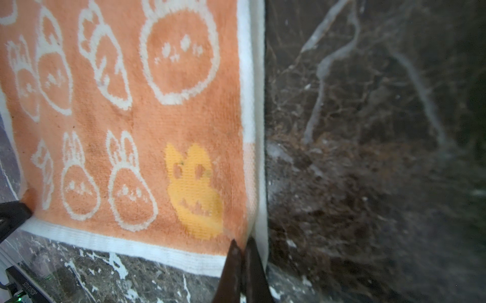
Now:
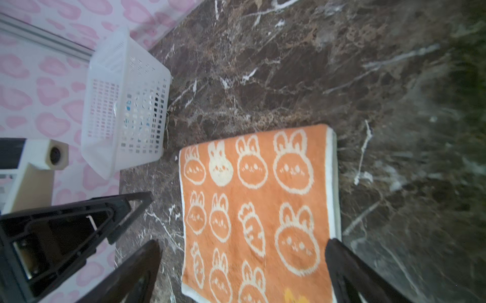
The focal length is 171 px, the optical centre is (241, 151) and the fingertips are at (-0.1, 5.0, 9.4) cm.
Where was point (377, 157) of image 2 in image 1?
out of view
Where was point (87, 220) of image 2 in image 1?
out of view
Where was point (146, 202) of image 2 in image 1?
out of view
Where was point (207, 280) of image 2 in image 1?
[58, 190]
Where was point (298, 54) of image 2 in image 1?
out of view
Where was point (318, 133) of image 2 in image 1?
out of view
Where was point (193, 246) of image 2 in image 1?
[38, 150]
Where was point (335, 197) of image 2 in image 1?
out of view
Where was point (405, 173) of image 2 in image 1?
out of view
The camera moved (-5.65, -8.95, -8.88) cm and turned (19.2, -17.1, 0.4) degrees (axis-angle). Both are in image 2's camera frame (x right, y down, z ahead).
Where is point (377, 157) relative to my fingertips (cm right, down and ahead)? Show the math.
In image 1: out of view, so can't triangulate
Depth ≈ 14.7 cm
Right of the camera = (x − centre x) × depth ÷ focal length = (377 − 241) × 14.7 ÷ 171 = 11.7 cm
Down from the camera = (y − centre y) × depth ÷ focal length = (157 − 151) × 14.7 ÷ 171 = 0.5 cm
Offset = (right, down, depth) − fingertips = (11.7, 0.5, 14.7) − (-0.1, 5.0, 9.4) = (11.8, -4.5, 5.3) cm
Between the fingers? no
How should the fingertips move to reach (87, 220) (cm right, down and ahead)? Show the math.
In image 1: out of view, so can't triangulate
Depth ≈ 16.5 cm
Right of the camera ≈ -15.0 cm
Down from the camera ≈ 6.2 cm
Offset = (right, down, depth) − fingertips = (-15.0, 6.2, 16.5) − (-0.1, 5.0, 9.4) = (-14.9, 1.2, 7.1) cm
Between the fingers? no
